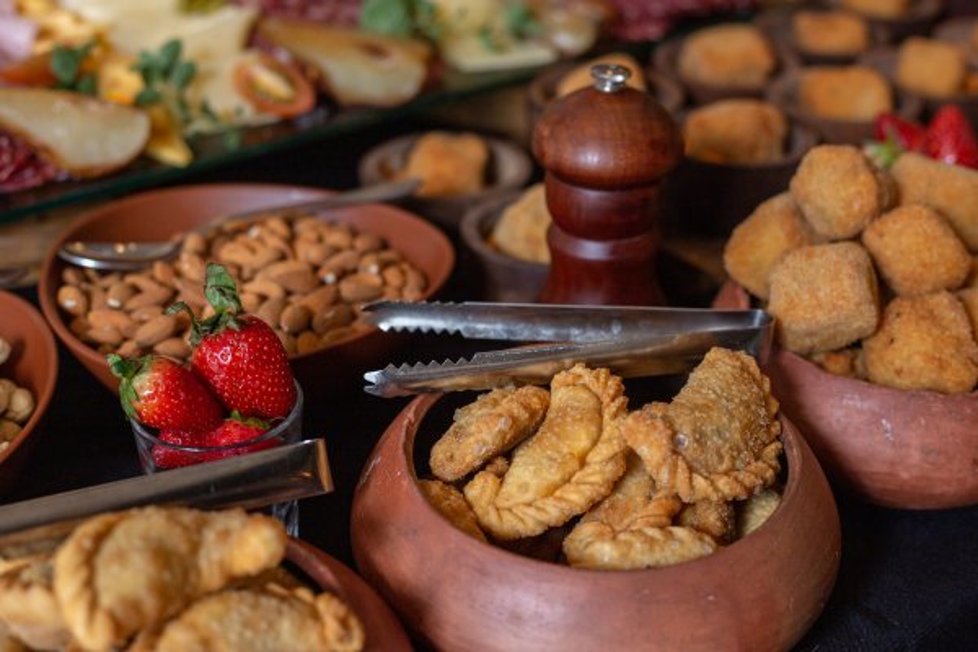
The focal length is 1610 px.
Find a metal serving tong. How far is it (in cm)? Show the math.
Position in the image: (566, 338)
Edge pixels: (364, 377), (771, 331)
Size in the image = sqrt((771 - 364)^2 + (377 - 331)^2) = 410 px
Actual size: about 16.0 cm
Depth = focal length * actual size / size in the image = 1610 * 16.0 / 410 = 62.8 cm
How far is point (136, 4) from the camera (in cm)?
94.6
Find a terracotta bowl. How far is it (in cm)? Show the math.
Position in the image: (243, 198)
Edge pixels: (51, 250), (449, 273)
Size in the image = sqrt((449 - 51)^2 + (273 - 250)^2) = 399 px
Actual size: about 19.5 cm
Depth = focal length * actual size / size in the image = 1610 * 19.5 / 399 = 78.7 cm
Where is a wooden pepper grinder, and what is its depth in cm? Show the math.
Position in the image: (605, 191)
Edge pixels: (600, 303), (610, 66)
Size in the image = sqrt((610 - 600)^2 + (303 - 66)^2) = 237 px
Actual size: about 9.9 cm
Depth = focal length * actual size / size in the image = 1610 * 9.9 / 237 = 67.3 cm
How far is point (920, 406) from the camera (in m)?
0.618
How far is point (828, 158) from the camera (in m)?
0.671
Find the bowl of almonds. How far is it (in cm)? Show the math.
Position in the image: (263, 269)
Edge pixels: (38, 289), (452, 266)
Size in the image = sqrt((452 - 38)^2 + (289 - 266)^2) = 415 px
Actual size: about 19.0 cm
Depth = focal length * actual size / size in the image = 1610 * 19.0 / 415 = 73.7 cm
